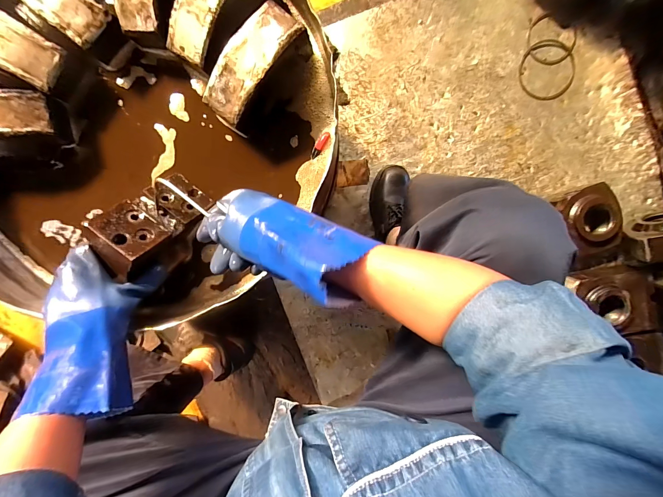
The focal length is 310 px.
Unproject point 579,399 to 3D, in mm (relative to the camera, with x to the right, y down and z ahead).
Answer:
(129, 79, 161)

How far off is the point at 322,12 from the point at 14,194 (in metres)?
0.714

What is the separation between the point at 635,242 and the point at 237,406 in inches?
37.26

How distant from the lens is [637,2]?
768 mm

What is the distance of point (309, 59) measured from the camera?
0.457 meters

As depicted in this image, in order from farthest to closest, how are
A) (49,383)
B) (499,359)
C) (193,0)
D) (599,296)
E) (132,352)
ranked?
(599,296), (132,352), (193,0), (49,383), (499,359)

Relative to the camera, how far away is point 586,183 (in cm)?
72.5

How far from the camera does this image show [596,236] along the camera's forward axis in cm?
67.4

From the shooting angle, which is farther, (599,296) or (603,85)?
(603,85)

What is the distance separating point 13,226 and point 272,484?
20.94 inches

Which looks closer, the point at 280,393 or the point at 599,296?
the point at 599,296

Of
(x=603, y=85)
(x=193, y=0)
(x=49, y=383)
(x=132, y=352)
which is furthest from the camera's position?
(x=603, y=85)

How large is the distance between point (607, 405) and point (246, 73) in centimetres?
45.2

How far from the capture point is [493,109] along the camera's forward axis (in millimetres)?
751

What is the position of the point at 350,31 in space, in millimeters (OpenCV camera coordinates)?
(45, -511, 729)

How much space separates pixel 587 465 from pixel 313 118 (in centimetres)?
46.0

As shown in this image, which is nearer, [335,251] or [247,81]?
[335,251]

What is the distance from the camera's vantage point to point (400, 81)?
74.1 centimetres

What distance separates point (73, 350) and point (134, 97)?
35.4cm

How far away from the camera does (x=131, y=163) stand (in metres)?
0.456

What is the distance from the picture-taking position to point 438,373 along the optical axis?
0.336m

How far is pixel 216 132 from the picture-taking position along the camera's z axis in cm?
46.1

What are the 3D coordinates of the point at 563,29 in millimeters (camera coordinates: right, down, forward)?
(569, -538, 760)
